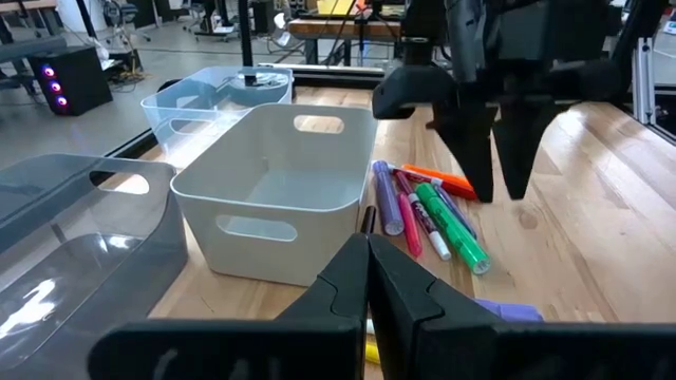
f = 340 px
The point at (160, 32) is how far from the camera? Use centimetres. approx. 469.4cm
Along the viewing direction, how far away is the point at (411, 144)? Use centimetres. approx. 54.7cm
The point at (638, 215) is further than the point at (15, 234) by how much? Use centimetres. approx. 10.2cm
In terms of distance from the camera, does the point at (60, 354) exceed the point at (323, 165)? (yes/no) no
